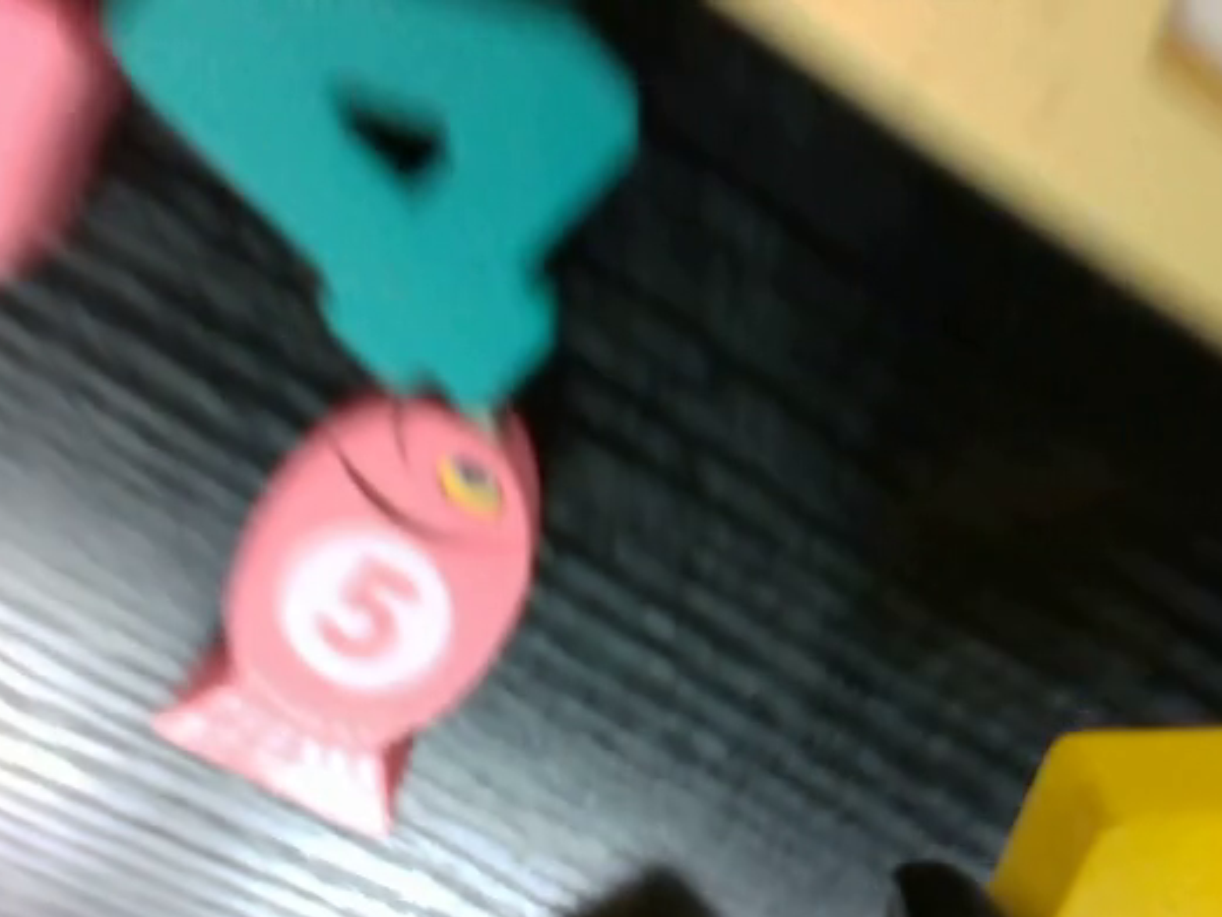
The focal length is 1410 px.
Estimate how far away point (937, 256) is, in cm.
12.3
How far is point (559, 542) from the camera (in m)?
0.135
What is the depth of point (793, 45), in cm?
11.4
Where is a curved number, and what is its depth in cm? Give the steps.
Location: (364, 608)
Endpoints: (282, 614), (451, 614)
Span in the image = 451 - 282 = 169 px
True span ~ 1.5 cm
Depth = focal length * true span / span in the image = 1410 * 1.5 / 169 = 12.5 cm
